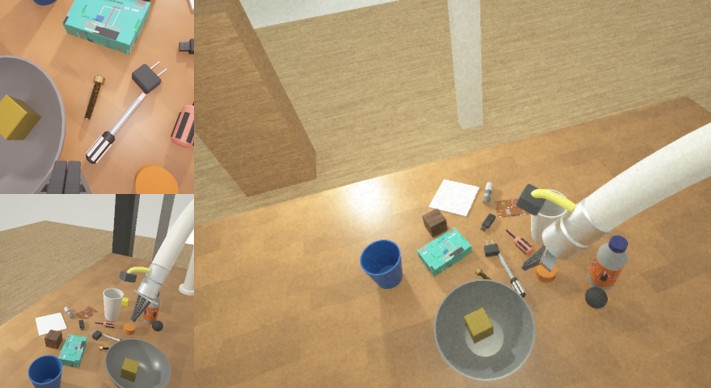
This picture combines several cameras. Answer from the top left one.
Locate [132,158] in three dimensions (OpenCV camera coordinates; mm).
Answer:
(43, 76, 218)

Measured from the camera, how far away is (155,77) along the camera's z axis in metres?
0.219

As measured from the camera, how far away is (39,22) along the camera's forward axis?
29.1cm

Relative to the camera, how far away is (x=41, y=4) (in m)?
0.295

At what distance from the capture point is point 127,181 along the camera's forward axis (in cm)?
21.2

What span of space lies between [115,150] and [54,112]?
9.3cm

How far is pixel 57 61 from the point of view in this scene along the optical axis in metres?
0.267

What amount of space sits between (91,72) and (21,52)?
12.6 cm

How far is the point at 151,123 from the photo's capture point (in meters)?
0.224

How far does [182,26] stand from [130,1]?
80mm

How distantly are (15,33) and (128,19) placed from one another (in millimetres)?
191

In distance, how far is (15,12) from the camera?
30.6 centimetres

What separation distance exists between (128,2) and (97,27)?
0.172 feet

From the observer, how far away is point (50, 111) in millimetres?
237

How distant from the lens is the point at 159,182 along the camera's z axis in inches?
7.41

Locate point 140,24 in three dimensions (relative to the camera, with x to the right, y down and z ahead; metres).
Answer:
(0.056, -0.093, 0.232)

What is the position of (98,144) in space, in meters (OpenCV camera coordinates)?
(0.002, 0.057, 0.212)

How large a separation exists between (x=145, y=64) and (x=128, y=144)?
0.102m

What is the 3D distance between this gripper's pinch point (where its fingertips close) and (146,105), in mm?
145
